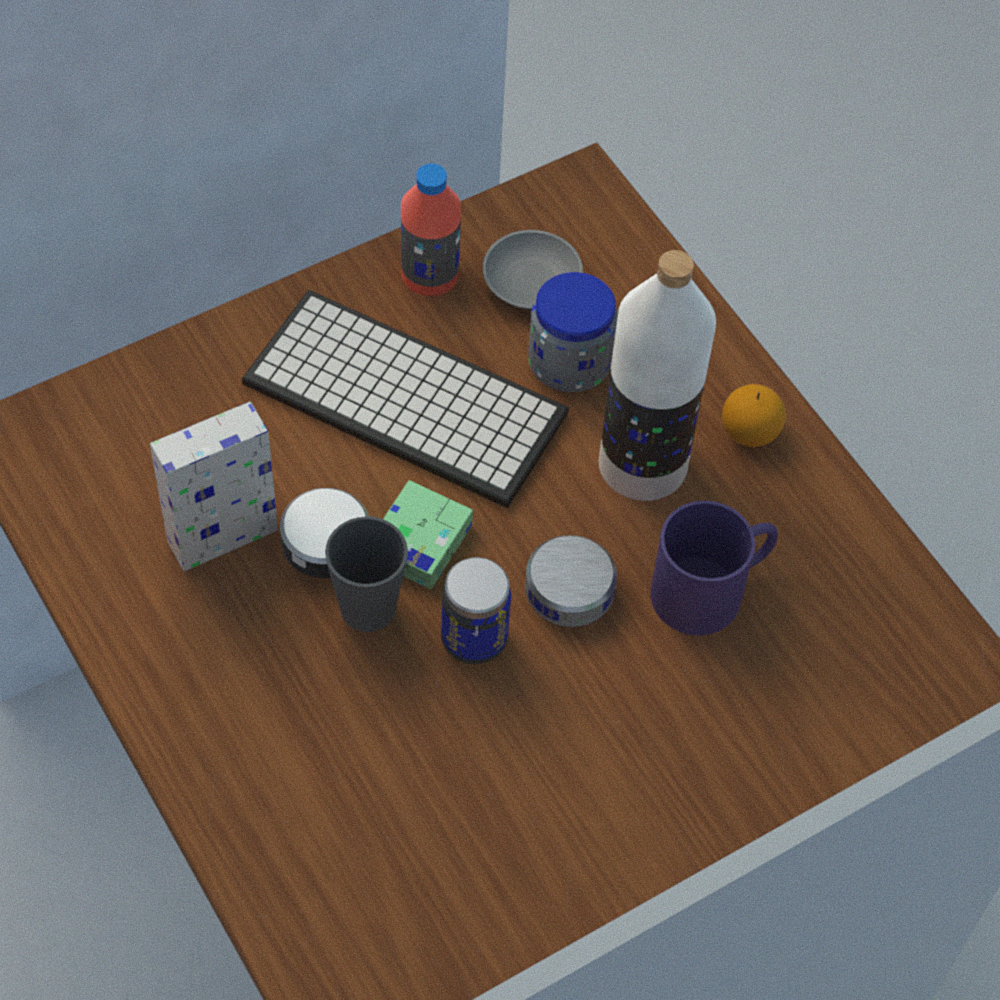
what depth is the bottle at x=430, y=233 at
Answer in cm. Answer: 214
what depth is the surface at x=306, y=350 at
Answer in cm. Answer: 216
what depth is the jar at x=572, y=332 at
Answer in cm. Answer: 208
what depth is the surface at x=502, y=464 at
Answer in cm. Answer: 209
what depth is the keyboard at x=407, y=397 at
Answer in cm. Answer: 213
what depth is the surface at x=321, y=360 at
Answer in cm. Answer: 215
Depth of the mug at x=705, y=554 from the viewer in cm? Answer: 205
